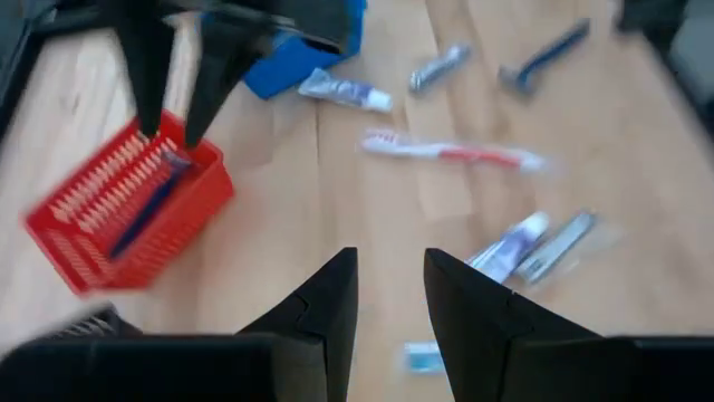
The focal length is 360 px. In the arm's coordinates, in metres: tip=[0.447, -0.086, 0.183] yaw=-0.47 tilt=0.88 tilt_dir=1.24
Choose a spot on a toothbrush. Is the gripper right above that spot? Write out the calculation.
Toothbrush: at (383, 141)
Going straight down, the gripper lands at: (416, 349)
Error right in the image ≈ -0.016 m
Error up in the image ≈ 0.181 m
Image right, in the arm's axes = (cos(yaw), sin(yaw)) = (cos(-0.47), sin(-0.47)) = (0.892, -0.453)
Image up, in the arm's axes = (-sin(yaw), cos(yaw)) = (0.453, 0.892)
Move = error right · image right + error up · image up = -0.016 · (0.892, -0.453) + 0.181 · (0.453, 0.892) = (0.068, 0.169) m
New position = tip + move = (0.447, -0.086) + (0.068, 0.169) = (0.515, 0.083) m
Length of the move = √(0.068² + 0.169²) = 0.182 m
Lined up (within 0.02 m)? 0.182 ≥ 0.02, so no
